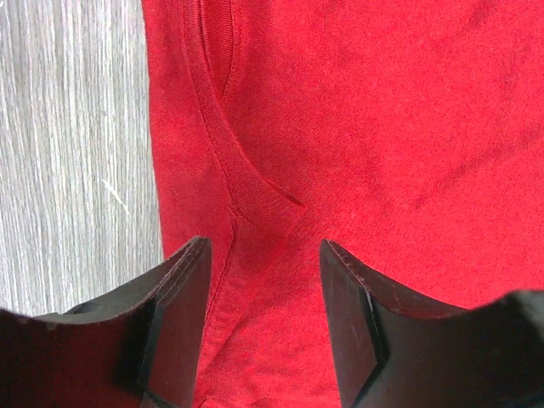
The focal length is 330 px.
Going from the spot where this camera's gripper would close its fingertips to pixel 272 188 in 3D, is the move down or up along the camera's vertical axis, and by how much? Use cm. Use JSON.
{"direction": "up", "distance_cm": 2.7}

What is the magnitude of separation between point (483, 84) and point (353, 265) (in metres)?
0.11

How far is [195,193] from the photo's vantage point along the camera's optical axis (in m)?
0.18

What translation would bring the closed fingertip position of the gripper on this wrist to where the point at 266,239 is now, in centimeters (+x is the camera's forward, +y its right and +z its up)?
(3.6, 0.0, 0.0)

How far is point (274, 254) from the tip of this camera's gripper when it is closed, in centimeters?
4.0

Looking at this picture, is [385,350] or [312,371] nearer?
[385,350]

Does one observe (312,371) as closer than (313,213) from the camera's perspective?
No

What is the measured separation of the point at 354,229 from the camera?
0.18 meters

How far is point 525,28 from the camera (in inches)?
5.56

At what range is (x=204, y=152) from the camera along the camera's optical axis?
0.17 meters

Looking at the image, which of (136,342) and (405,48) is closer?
(136,342)

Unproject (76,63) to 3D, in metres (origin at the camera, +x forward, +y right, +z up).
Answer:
(0.172, -0.103, 0.074)

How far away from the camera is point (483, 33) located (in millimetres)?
144

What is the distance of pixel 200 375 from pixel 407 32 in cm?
23.0

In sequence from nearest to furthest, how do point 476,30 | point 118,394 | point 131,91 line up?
point 118,394, point 476,30, point 131,91

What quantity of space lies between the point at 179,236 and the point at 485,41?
0.586 feet

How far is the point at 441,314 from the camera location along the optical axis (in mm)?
66

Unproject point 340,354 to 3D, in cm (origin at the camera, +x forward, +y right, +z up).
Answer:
(11.1, 2.3, -4.9)

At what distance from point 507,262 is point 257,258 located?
13.1 cm

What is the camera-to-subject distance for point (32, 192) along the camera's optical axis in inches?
7.81

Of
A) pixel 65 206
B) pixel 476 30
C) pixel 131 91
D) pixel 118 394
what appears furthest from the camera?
pixel 65 206

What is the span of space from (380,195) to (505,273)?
0.08 metres

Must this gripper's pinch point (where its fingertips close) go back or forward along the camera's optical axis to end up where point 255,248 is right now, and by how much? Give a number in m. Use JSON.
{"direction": "forward", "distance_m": 0.039}

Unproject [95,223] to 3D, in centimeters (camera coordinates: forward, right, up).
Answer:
(19.9, -10.6, -1.1)

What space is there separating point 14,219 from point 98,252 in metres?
0.06

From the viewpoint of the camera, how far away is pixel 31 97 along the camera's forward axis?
181mm

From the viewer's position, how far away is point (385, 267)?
0.18m
